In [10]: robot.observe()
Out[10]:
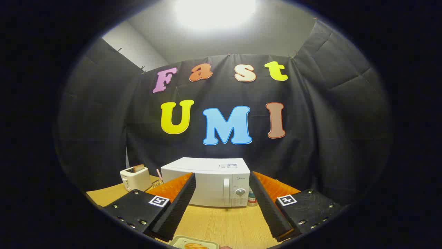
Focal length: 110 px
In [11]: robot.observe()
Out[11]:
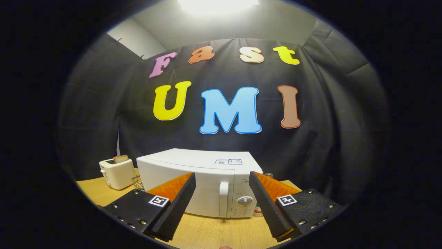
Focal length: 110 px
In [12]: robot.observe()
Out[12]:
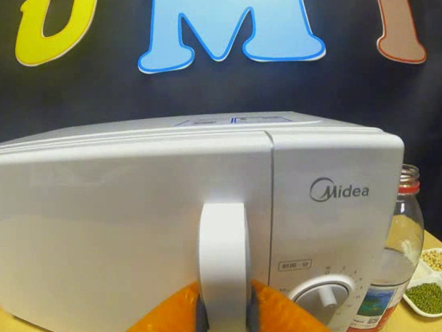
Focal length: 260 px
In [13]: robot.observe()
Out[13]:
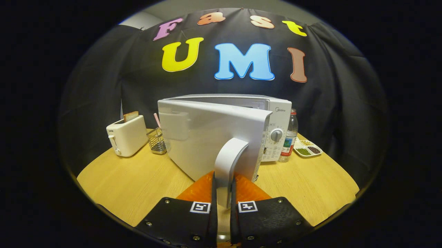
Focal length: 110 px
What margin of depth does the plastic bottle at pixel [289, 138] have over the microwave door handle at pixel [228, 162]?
22.2 centimeters
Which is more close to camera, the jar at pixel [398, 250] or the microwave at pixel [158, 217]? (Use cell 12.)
The microwave
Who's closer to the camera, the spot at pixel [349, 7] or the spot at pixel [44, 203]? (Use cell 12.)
The spot at pixel [44, 203]
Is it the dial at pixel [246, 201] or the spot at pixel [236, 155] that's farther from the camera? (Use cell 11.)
The spot at pixel [236, 155]
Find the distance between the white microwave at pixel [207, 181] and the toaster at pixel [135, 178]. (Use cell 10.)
44.2 centimeters
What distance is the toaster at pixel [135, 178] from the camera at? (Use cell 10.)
43.0 centimeters
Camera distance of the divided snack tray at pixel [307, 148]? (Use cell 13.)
41.7 centimeters
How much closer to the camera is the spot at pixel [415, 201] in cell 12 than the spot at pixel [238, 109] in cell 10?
65.4 centimeters
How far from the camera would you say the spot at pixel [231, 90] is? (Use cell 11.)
63.8 centimeters
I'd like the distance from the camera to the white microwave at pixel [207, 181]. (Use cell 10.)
41.2 centimeters
